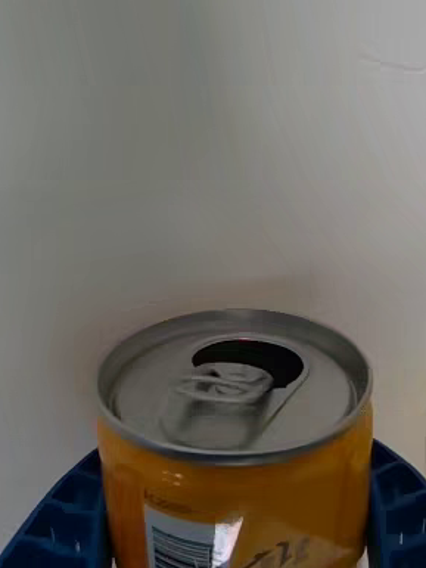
<question>Locate the slim orange can with one point.</question>
<answer><236, 466></answer>
<question>Determine whether point <93, 0> is positioned at a distance of less than 60 millimetres from the camera. True or false?</question>
<answer>False.</answer>
